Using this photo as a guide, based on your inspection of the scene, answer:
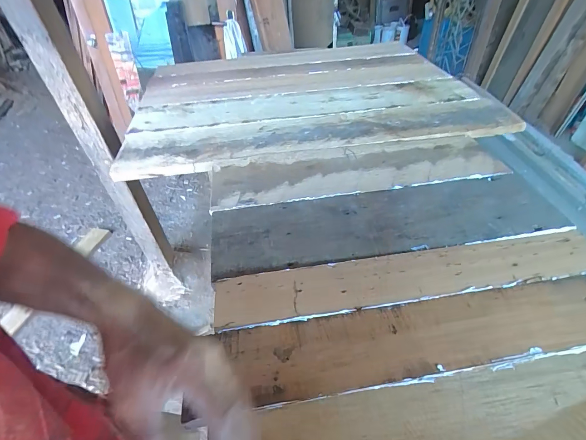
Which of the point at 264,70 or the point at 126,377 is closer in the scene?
the point at 126,377

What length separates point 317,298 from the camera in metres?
0.479

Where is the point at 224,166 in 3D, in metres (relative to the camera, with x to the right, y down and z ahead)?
(-0.168, -0.131, 0.769)

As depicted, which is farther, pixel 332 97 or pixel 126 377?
pixel 332 97

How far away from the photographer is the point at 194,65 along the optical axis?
4.238ft

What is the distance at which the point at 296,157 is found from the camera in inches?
30.55

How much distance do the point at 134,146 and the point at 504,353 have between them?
906 mm

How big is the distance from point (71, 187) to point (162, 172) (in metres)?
1.999

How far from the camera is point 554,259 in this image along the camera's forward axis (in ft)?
1.730

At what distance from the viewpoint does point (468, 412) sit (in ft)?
1.197

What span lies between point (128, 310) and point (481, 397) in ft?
1.326

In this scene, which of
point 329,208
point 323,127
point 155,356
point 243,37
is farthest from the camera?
point 243,37

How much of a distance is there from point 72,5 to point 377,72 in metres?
1.950

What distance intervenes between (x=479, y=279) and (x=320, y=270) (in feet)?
0.825

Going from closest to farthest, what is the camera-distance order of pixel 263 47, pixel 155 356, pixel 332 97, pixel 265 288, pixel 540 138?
1. pixel 155 356
2. pixel 265 288
3. pixel 332 97
4. pixel 540 138
5. pixel 263 47

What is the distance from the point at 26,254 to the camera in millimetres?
319

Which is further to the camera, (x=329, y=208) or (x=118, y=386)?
(x=329, y=208)

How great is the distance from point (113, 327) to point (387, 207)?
520 millimetres

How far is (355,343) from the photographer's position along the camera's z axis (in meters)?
0.428

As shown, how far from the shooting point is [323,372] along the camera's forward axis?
0.401m

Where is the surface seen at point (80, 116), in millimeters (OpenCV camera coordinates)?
(-676, -329, 1004)

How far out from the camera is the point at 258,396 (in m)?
0.382

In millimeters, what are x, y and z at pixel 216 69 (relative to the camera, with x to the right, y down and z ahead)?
(-306, -600, 1256)
